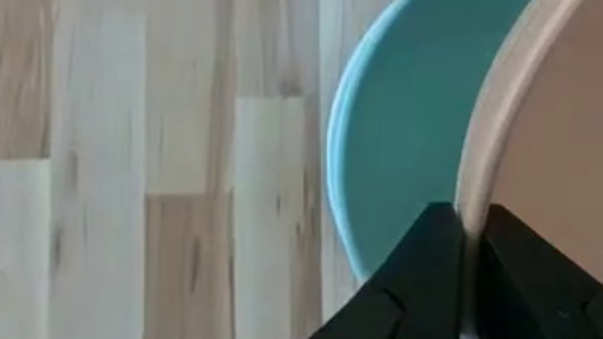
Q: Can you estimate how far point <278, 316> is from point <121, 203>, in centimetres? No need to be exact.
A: 10 centimetres
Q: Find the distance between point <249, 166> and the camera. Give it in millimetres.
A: 344 millimetres
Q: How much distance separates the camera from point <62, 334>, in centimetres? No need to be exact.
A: 34 centimetres
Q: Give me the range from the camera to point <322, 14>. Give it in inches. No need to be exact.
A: 14 inches
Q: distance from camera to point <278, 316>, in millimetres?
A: 344 millimetres
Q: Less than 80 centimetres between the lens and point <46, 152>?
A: yes
